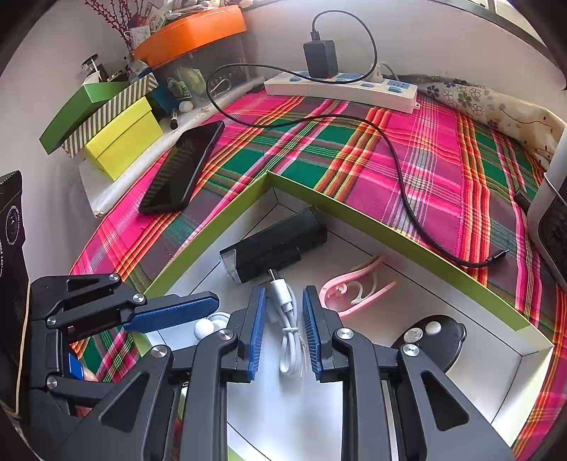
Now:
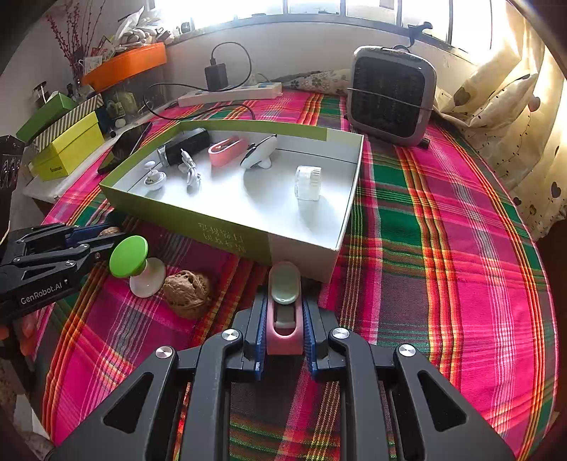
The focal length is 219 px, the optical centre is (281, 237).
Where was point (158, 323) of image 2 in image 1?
out of view
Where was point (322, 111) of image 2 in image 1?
[486, 169]
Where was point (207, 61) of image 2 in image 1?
[306, 34]
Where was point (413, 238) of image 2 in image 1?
out of view
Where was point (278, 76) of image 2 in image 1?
[409, 72]
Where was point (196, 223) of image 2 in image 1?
out of view
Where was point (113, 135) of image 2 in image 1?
[174, 126]
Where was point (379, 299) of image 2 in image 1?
out of view
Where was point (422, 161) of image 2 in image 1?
out of view
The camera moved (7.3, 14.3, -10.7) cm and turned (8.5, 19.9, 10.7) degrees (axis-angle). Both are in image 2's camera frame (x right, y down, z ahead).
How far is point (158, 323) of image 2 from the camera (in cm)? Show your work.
In image 1: out of view, so can't triangulate
Depth by eye ≈ 11.8 cm
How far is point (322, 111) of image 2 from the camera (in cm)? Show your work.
In image 1: (486, 169)
Lens distortion: too large to triangulate
Depth by eye ≈ 33.6 cm
